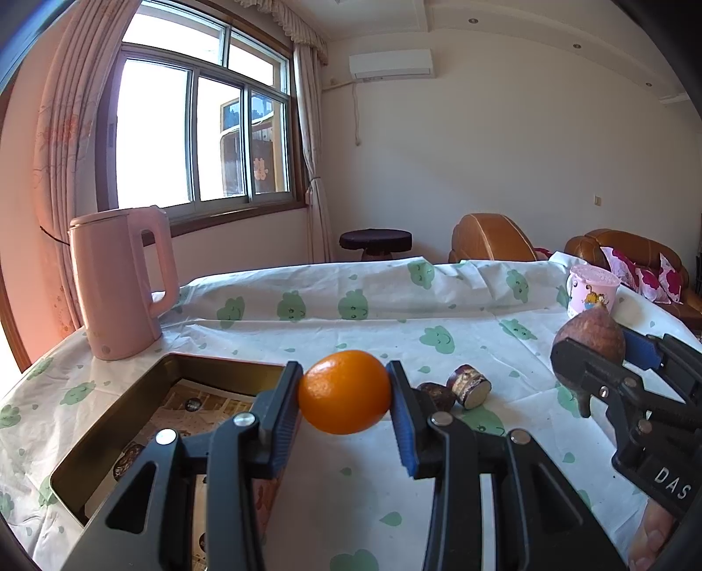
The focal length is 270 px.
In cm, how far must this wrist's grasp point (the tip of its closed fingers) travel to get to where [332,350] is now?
19.2

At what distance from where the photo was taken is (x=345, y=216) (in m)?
2.545

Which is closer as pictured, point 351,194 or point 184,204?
point 184,204

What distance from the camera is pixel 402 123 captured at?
2.061 metres

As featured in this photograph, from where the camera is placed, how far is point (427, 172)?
7.177ft

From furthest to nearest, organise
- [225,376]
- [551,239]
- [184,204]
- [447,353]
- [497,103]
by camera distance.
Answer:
1. [551,239]
2. [497,103]
3. [184,204]
4. [447,353]
5. [225,376]

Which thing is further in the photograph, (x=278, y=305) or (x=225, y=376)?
(x=278, y=305)

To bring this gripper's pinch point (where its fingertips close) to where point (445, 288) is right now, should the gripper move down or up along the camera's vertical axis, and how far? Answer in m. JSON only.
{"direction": "up", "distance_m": 0.053}

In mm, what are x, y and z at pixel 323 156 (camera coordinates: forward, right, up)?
(2381, -203, 1428)

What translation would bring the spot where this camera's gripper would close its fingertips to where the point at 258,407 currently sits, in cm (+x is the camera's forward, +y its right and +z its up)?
(-4.4, -3.0, -0.3)

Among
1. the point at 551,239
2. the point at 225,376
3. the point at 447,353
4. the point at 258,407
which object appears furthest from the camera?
the point at 551,239

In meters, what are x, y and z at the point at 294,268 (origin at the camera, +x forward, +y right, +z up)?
(0.440, -0.082, 0.053)

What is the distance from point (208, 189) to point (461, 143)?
6.984 ft

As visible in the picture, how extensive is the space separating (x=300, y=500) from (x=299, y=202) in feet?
7.687

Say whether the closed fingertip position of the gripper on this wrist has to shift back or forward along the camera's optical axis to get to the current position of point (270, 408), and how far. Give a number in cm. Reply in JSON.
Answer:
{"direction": "back", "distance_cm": 4.6}

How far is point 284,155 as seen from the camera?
2052mm

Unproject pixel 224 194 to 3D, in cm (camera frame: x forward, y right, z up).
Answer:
(153.7, -77.7, 69.5)

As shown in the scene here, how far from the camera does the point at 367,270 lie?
1.389 feet

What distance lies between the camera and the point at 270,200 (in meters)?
1.946

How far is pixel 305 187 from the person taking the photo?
2.250 m

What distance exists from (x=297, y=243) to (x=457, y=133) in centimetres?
179.4

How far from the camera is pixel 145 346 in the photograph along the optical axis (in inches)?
12.84

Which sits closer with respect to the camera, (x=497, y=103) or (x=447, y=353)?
(x=447, y=353)

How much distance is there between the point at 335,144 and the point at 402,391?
8.898 feet

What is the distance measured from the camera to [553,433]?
0.158 m

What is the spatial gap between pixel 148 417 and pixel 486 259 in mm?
1389

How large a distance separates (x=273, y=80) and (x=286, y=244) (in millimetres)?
1618
